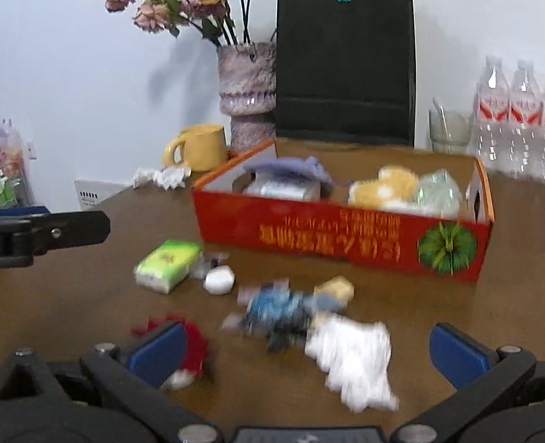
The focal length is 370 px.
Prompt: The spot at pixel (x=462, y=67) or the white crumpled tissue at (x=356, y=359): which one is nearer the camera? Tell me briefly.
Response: The white crumpled tissue at (x=356, y=359) is closer.

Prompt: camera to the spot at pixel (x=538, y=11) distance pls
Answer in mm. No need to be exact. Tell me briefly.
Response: It's 471 mm away.

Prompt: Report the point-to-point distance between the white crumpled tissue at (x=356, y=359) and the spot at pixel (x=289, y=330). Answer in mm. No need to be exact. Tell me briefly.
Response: About 68 mm apart.

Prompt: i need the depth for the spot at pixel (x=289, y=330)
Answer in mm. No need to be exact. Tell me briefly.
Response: 285 mm from the camera.

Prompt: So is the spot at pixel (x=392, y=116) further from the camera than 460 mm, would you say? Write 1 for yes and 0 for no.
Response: 1

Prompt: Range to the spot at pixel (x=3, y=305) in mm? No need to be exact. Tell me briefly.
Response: The depth is 367 mm.

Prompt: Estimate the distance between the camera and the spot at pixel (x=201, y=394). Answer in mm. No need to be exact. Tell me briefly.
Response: Estimated at 249 mm.

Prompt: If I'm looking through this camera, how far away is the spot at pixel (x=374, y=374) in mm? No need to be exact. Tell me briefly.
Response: 226 mm or so.

